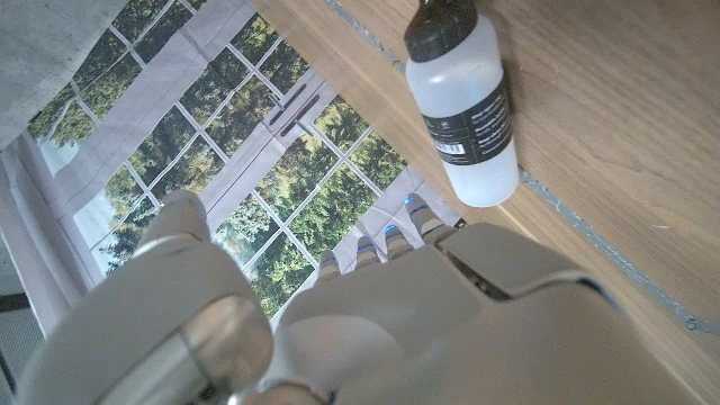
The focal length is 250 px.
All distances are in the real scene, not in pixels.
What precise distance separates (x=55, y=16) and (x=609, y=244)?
1.23 meters

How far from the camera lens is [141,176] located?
2.134ft

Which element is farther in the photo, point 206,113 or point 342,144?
point 206,113

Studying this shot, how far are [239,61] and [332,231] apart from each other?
0.48 meters

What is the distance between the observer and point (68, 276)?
24.75 inches

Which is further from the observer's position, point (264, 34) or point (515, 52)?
point (264, 34)

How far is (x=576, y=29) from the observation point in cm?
13.3

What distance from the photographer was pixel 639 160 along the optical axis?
154mm

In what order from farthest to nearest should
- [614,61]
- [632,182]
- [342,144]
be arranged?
[342,144] → [632,182] → [614,61]

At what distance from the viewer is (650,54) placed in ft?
0.38

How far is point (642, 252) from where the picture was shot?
7.97 inches

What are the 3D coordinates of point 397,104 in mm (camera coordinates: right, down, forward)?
(63, -140, 370)

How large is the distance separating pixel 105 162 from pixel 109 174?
0.128 ft

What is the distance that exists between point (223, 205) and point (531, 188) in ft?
1.96

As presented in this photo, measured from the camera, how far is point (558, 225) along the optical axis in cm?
26.5

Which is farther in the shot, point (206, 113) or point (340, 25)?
point (206, 113)

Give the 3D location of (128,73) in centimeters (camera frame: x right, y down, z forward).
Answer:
(-63.7, -34.9, 71.2)

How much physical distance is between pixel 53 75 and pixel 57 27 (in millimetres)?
134

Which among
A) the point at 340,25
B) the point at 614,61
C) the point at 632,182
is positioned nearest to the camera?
the point at 614,61

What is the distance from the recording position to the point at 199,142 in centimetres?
63.6

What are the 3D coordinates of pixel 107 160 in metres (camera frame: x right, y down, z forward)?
(-0.665, -0.119, 0.678)

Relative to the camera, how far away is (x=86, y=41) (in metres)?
0.75

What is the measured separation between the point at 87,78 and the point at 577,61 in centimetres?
111.9
